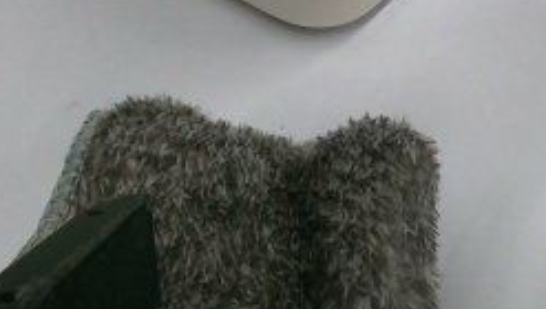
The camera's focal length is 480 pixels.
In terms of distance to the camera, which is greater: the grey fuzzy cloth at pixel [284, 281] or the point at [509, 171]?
The point at [509, 171].

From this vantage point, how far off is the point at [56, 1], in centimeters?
Approx. 22.8 cm.

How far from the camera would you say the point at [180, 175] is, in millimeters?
Approx. 143 mm.

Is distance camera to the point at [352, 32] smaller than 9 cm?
No.

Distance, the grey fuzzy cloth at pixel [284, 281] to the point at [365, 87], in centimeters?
Approx. 8.9 cm.

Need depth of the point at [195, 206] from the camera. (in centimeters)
Approx. 14.3 cm.

